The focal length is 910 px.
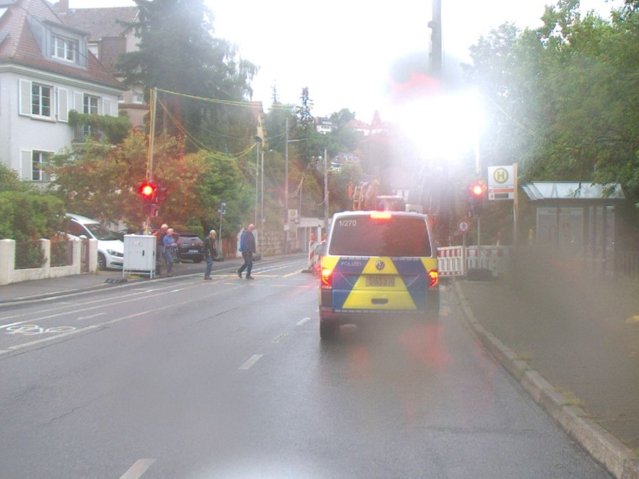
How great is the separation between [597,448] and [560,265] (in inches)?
765

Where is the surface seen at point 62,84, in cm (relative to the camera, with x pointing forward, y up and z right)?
(4488, 719, -1249)

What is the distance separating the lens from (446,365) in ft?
37.3

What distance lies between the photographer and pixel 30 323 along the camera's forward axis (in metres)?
14.6

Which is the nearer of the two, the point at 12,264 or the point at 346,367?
the point at 346,367

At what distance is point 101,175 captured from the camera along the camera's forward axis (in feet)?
118

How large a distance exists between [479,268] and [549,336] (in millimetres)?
15700

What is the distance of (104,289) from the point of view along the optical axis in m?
24.1

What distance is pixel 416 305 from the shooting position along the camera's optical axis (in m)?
13.5

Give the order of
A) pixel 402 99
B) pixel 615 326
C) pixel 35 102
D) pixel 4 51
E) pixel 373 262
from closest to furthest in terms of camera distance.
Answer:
pixel 615 326 → pixel 373 262 → pixel 402 99 → pixel 4 51 → pixel 35 102

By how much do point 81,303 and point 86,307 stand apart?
1139mm

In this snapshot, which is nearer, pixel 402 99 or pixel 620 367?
pixel 620 367

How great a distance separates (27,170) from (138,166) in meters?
9.09

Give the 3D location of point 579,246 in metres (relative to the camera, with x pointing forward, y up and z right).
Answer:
(25.50, -0.20, 7.30)

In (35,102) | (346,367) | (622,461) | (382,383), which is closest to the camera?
(622,461)

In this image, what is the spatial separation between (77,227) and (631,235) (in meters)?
17.6

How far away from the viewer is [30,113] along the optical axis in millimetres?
42612

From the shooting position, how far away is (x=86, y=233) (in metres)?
34.1

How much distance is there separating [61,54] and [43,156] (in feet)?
23.4

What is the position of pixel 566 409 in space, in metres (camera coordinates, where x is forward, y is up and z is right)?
(7.85, -1.40, 2.14)

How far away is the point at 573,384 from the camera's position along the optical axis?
8.36 m

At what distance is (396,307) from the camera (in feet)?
44.2
